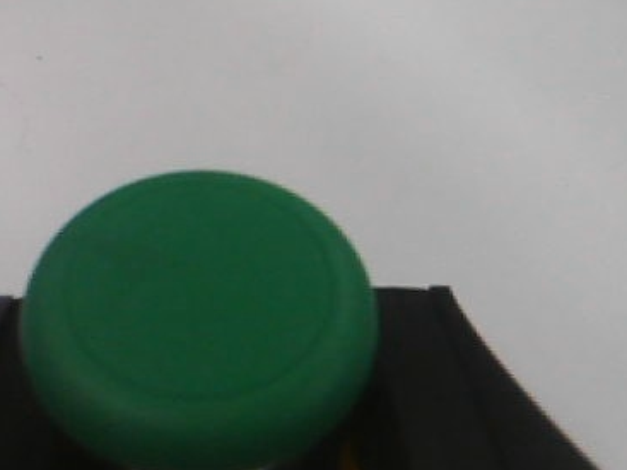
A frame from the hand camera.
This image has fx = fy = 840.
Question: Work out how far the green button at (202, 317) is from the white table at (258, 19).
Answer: 0.183 m

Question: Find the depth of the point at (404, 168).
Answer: 0.215 m

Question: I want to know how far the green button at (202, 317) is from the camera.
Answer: 0.084 m

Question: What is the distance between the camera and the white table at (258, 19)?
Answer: 0.251 m

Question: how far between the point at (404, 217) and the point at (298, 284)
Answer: 0.119 m

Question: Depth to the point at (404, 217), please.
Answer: 0.204 m

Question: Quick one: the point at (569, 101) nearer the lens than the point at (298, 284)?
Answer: No

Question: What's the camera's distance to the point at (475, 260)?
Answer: 0.198 m

